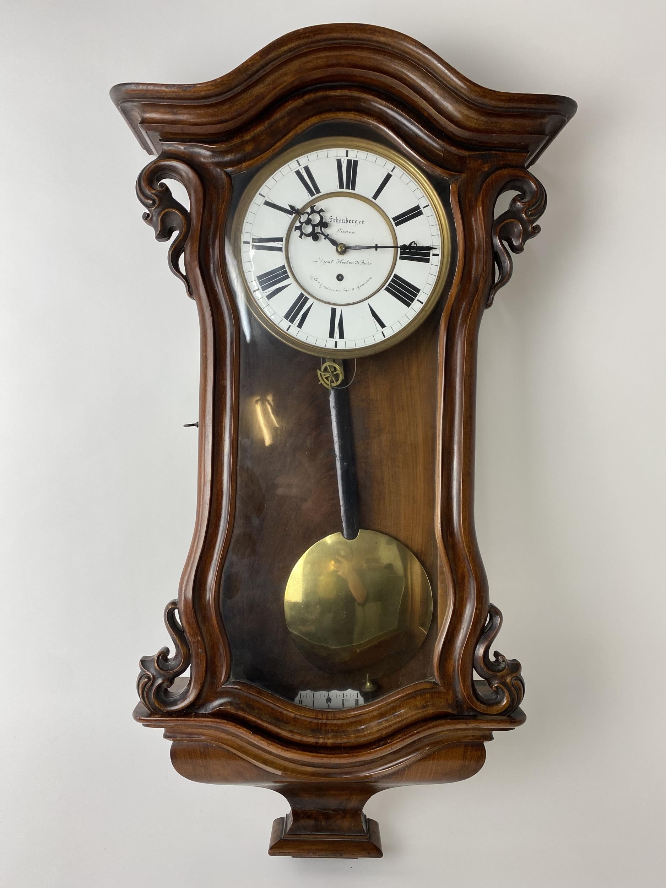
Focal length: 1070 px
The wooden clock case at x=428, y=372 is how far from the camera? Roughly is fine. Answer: 1.2 m
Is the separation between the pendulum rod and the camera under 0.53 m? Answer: No
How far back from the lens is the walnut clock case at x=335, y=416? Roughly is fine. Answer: 1.2 m
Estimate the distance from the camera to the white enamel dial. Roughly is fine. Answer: 1.2 m
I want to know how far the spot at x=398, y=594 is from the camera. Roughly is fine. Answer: 1.2 m
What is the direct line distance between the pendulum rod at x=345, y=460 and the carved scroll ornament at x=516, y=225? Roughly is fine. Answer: 0.3 m
